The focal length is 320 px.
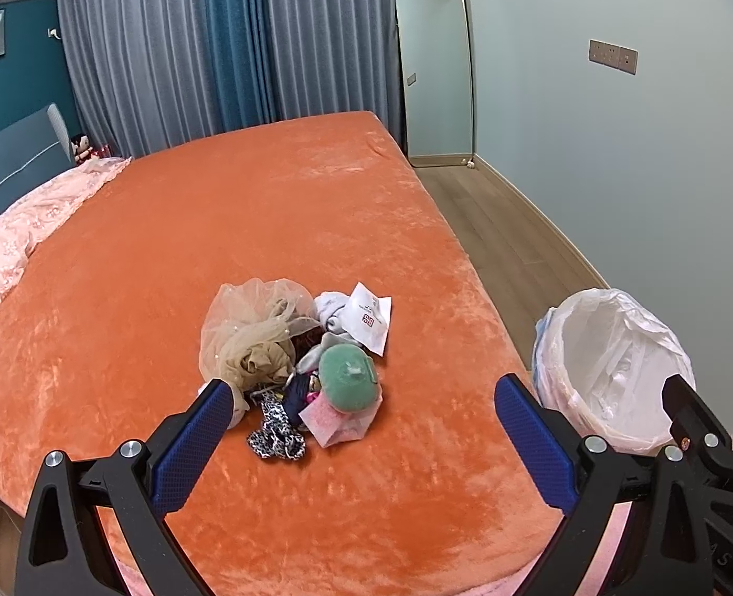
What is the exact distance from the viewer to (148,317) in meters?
0.474

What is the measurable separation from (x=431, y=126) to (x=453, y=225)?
949 millimetres

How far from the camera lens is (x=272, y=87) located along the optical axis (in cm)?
164.6

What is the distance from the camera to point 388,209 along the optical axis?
66.4 cm

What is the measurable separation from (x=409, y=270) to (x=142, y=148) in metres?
2.285

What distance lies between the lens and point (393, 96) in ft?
5.895

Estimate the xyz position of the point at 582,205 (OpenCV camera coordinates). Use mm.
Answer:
(920, -381, 1113)

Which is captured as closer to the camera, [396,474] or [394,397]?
[396,474]

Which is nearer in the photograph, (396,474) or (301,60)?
(396,474)

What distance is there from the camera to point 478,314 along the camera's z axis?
0.440 meters

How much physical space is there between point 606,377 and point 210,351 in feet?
1.993

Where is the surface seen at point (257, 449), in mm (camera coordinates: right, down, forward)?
(-112, 159, 298)

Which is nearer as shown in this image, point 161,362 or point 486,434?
point 486,434

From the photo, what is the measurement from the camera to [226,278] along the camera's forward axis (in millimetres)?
535

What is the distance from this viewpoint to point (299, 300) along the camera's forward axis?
0.404 m

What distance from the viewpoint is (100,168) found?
1208 millimetres

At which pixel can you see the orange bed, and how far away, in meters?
(203, 237), 0.649 meters

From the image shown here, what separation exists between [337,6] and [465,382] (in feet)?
6.905
